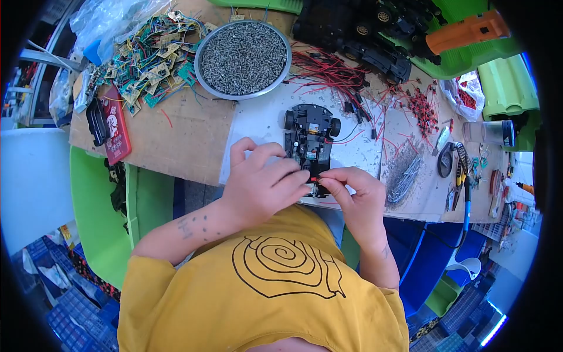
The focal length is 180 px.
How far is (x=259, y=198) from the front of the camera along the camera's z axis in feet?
0.641

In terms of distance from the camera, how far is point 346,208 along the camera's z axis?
0.218 metres

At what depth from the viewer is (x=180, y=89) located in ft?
0.871

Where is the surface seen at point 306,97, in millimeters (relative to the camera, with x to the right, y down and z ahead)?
(58, -121, 280)

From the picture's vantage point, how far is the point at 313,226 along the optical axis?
34.9 cm

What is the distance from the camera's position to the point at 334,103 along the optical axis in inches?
11.10

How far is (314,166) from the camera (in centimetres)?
27.9

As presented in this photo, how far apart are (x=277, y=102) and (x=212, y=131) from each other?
11.6 centimetres

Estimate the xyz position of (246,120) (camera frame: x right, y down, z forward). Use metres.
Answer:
(-0.040, -0.079, 0.282)

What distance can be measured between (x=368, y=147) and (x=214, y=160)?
273 mm

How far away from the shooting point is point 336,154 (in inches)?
11.52

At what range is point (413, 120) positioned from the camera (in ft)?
0.943

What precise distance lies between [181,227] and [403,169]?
0.418m

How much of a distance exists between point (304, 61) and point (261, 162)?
20.2cm

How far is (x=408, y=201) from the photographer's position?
0.307m

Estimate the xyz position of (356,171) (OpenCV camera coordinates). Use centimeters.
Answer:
(10.6, 0.2, 20.8)
